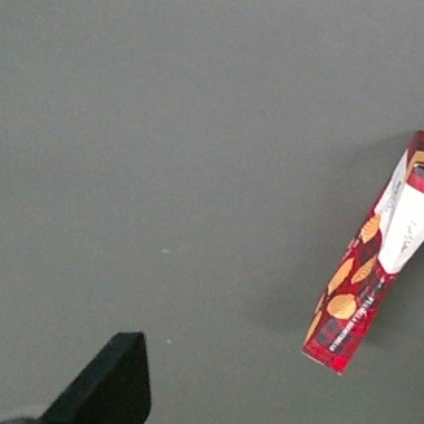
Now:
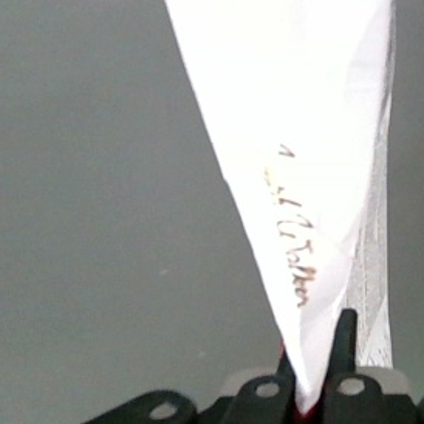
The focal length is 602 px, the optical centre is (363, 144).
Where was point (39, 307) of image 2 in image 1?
[35, 241]
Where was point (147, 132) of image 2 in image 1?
[205, 116]
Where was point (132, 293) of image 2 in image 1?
[128, 259]
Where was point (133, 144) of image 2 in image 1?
[187, 123]
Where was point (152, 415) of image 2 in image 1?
on the gripper
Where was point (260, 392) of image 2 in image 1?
on the gripper
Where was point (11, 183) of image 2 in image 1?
[59, 117]
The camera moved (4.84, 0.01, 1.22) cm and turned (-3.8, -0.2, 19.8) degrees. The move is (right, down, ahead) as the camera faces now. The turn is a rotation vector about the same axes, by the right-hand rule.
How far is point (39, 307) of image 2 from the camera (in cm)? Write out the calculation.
Match in image 1: (35, 241)
Lens distortion: small
Corrected for the turn = (35, 241) rotated by (3.8, 0.2, -19.8) degrees = (87, 304)
Shift in x = 87 - 39 = 48 px
Pixels from centre = 87 - 363 = -276 px
Depth = (focal length * move right - pixels from centre * move ahead) / shift = (602 * 4.84 - (-276) * 1.22) / 48 = (2913.68 - (-336.72)) / 48 = 3250.4 / 48 = 67.7 cm
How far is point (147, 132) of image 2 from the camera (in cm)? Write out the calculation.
Match in image 1: (205, 116)
Lens distortion: small
Corrected for the turn = (205, 116) rotated by (3.8, 0.2, -19.8) degrees = (200, 132)
Shift in x = 200 - 147 = 53 px
Pixels from centre = 200 - 363 = -163 px
Depth = (focal length * move right - pixels from centre * move ahead) / shift = (602 * 4.84 - (-163) * 1.22) / 53 = (2913.68 - (-198.86)) / 53 = 3112.54 / 53 = 58.7 cm
